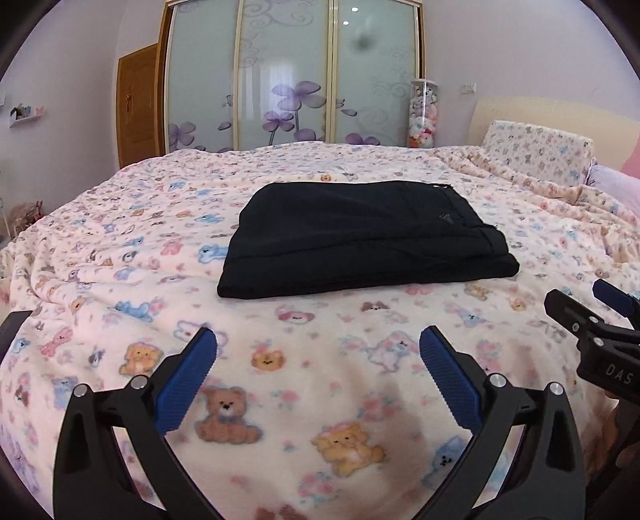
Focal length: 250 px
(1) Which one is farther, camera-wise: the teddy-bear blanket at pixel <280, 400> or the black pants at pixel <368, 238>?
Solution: the black pants
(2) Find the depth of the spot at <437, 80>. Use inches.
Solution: 61.6 in
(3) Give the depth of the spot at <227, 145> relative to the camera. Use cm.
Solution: 196.0 cm
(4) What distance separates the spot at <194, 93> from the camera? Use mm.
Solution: 1640 mm
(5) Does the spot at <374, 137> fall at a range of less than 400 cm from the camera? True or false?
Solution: true
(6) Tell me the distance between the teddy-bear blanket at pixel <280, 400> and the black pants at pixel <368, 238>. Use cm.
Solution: 15.9 cm
